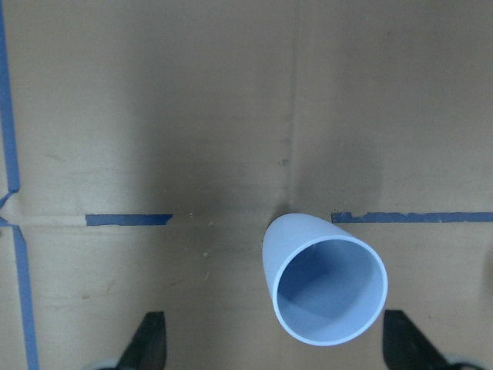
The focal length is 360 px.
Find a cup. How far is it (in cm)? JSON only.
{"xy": [326, 277], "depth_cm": 31.1}
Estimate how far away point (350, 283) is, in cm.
27.7
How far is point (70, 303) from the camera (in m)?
0.33
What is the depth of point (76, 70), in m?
0.29
